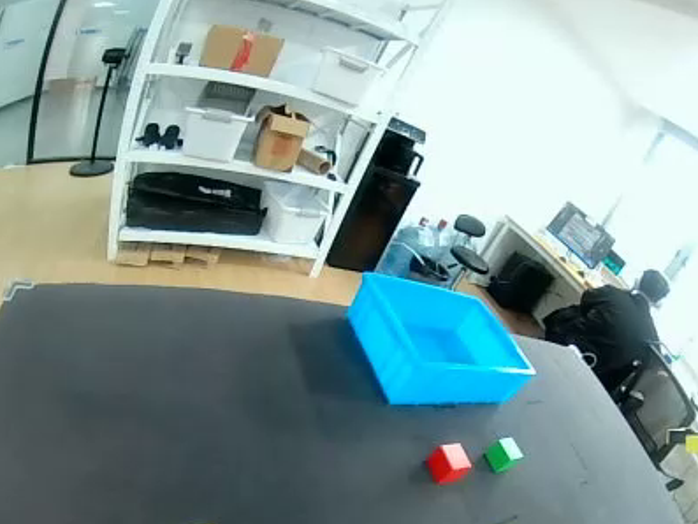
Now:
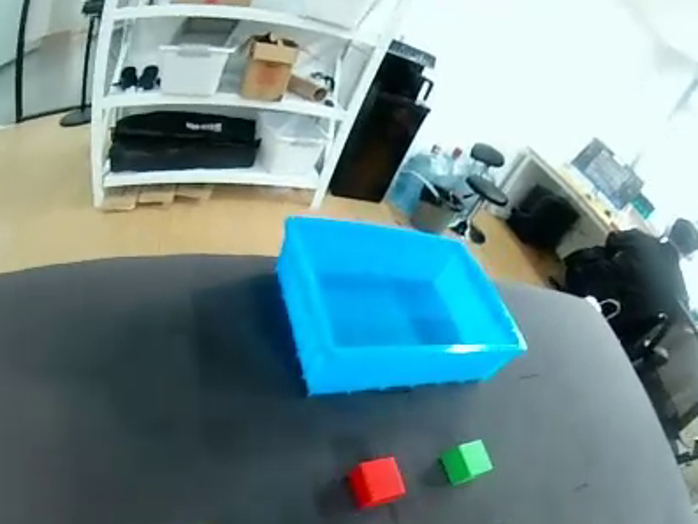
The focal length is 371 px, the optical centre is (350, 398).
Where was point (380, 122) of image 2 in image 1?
[373, 196]
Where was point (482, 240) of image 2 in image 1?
hidden
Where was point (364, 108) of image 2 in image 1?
[364, 181]
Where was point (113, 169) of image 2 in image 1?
[128, 224]
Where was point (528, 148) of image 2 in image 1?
[506, 217]
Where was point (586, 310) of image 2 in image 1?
[571, 356]
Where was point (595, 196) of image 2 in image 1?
[568, 258]
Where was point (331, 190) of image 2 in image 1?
[328, 261]
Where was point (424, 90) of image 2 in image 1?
[414, 165]
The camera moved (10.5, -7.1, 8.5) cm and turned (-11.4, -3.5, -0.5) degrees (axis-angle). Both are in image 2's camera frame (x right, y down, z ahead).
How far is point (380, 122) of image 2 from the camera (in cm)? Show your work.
Same point in image 1: (373, 196)
Lens distortion: too large to triangulate
Estimated depth: about 149.0 cm
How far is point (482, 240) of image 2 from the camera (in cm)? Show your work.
Same point in image 1: hidden, so can't triangulate
Estimated depth: about 223.3 cm
